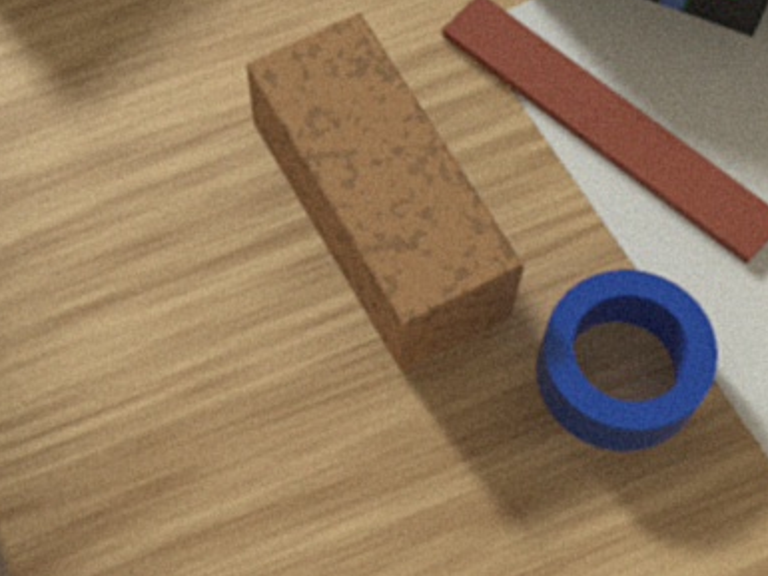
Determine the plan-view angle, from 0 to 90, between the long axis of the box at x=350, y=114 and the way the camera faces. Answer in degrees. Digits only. 32
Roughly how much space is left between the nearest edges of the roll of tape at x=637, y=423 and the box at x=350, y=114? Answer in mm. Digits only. 11
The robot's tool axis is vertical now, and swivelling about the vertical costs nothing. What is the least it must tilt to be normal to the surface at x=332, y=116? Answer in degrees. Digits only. 0
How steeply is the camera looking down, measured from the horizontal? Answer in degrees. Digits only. 65
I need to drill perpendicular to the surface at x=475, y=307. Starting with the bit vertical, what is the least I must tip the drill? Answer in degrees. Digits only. 90
